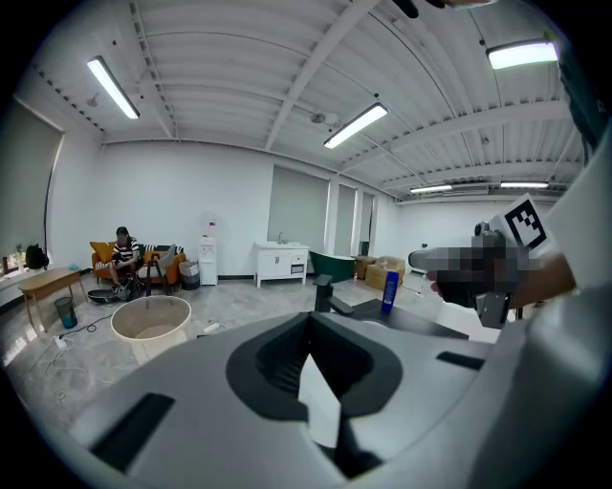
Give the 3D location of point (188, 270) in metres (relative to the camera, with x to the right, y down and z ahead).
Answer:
(-1.760, 0.401, 1.780)

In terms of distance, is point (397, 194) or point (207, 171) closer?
point (207, 171)

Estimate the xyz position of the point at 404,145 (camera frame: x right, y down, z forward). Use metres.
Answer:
(1.575, -1.587, 1.784)

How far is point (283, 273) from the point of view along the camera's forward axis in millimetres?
2610

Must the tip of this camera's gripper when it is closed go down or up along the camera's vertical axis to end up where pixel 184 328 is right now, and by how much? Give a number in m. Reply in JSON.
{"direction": "down", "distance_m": 0.470}

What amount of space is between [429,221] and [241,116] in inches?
222.07

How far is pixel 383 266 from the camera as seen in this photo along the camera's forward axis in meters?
2.800

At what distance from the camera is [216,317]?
138.2 centimetres

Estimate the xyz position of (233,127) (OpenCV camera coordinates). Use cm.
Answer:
(-124.1, -198.5, 189.4)

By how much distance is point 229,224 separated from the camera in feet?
8.040

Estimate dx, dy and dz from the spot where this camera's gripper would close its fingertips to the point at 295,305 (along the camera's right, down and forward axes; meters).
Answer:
(-0.165, 0.823, 1.848)

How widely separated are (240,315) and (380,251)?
4359 mm

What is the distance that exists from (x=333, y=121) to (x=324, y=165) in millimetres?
1529

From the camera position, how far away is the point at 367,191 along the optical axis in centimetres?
402.8

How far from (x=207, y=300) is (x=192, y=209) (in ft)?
5.192

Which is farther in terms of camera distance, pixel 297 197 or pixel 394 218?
pixel 394 218

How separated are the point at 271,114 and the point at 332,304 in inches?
99.06

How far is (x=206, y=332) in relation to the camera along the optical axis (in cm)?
109.1

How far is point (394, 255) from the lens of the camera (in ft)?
16.056

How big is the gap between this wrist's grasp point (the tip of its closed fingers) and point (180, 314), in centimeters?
139.1

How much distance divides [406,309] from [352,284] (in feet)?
4.025

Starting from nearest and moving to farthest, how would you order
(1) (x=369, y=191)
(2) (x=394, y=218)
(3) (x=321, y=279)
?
1. (3) (x=321, y=279)
2. (1) (x=369, y=191)
3. (2) (x=394, y=218)

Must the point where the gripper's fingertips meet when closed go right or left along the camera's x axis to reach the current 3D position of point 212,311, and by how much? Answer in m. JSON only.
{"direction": "left", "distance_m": 1.153}

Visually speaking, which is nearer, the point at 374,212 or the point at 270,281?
the point at 270,281

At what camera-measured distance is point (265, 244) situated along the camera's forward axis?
257.3cm

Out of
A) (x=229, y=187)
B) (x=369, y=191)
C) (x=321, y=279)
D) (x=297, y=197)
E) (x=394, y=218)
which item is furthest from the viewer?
(x=394, y=218)

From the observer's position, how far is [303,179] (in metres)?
3.164
